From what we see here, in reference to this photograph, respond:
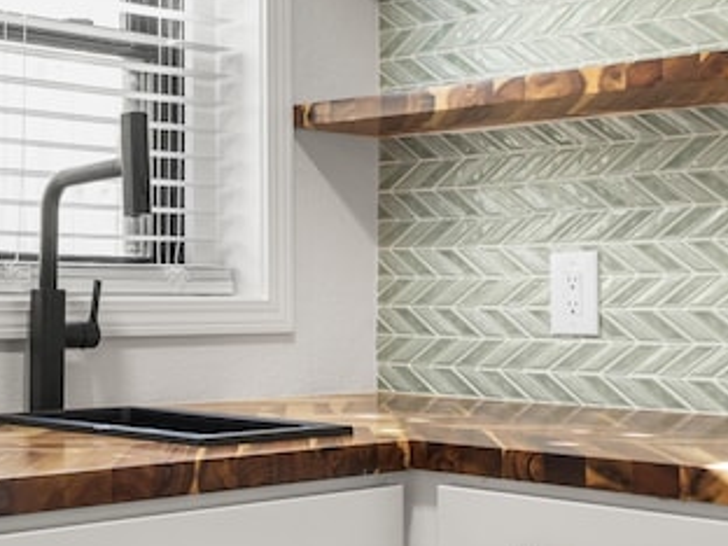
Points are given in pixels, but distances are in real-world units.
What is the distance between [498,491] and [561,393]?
2.13 ft

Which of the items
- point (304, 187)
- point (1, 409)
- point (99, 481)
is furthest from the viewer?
point (304, 187)

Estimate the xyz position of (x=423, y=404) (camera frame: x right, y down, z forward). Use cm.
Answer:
(10, 23, 244)

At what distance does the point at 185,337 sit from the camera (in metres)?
2.38

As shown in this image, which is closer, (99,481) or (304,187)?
(99,481)

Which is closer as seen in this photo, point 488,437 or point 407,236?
point 488,437

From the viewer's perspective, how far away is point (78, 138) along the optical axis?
7.64ft

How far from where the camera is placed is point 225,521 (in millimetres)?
1662

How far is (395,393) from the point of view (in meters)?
2.68

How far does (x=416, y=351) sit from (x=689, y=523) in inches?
42.4

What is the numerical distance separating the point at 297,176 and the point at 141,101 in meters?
0.33

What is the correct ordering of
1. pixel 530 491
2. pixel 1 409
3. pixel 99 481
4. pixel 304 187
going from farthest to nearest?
pixel 304 187 > pixel 1 409 > pixel 530 491 > pixel 99 481

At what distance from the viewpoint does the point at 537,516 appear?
1.75 meters

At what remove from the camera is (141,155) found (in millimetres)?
1990

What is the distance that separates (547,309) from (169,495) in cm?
104

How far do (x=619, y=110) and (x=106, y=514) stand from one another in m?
1.17

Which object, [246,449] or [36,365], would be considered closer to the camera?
[246,449]

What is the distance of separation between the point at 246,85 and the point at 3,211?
1.79 ft

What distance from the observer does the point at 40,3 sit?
226 cm

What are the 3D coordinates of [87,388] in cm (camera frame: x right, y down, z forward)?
(-45, 19, 223)

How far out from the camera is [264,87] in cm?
251

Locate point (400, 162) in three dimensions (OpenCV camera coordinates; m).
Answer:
(0.07, -0.21, 2.69)

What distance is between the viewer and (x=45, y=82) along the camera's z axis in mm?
2217
